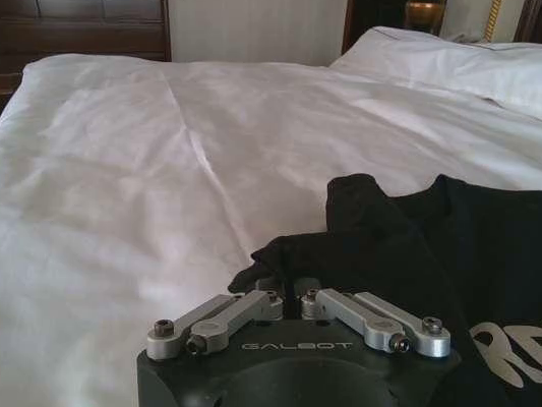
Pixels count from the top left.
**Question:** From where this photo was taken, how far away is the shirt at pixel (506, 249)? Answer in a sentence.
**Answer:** It's about 14.6 inches away.

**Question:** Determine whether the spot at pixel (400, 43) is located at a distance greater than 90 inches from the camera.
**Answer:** No.

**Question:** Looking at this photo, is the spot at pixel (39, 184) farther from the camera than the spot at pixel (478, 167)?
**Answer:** No.

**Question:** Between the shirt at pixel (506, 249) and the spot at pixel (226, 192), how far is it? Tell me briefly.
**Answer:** Somewhere around 10.6 inches.

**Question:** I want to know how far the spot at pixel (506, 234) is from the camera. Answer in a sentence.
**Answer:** I'd estimate 15.3 inches.

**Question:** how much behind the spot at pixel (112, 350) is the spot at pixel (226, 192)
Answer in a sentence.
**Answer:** The spot at pixel (226, 192) is 6.5 inches farther back.

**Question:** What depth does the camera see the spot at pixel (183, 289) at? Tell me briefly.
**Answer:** Close to 11.4 inches.

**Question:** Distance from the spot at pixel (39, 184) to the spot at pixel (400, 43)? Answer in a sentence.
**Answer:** They're about 46.4 inches apart.

